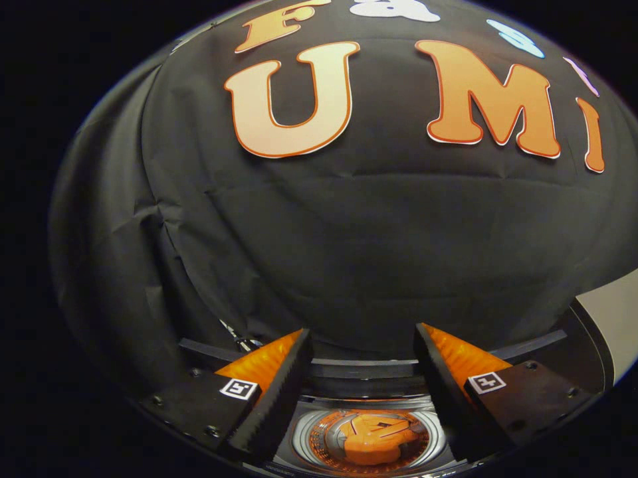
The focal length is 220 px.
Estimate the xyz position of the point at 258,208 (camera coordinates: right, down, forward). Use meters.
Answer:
(-0.152, -0.087, 0.525)

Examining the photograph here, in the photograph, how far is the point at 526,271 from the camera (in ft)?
1.29

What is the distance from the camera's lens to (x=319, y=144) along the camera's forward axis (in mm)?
401

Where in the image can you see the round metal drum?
[310,435]

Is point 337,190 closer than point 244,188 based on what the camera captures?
Yes

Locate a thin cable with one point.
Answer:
(236,338)

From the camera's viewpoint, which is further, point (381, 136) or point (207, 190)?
point (207, 190)

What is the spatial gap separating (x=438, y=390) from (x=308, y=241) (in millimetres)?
475

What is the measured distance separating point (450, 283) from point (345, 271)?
0.28 m

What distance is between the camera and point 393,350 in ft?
2.17

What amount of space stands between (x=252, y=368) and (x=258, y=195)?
474 mm

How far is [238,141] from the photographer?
0.45m

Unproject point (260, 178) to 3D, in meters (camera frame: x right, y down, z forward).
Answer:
(-0.142, -0.161, 0.485)

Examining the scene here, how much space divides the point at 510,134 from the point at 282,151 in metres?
0.49

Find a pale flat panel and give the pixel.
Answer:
[625, 318]

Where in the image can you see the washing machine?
[362,368]

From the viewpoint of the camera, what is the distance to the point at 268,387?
0.07 meters

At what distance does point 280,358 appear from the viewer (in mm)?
106

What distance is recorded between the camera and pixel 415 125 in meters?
0.33

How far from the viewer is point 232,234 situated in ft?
1.95

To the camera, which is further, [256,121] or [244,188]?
[244,188]
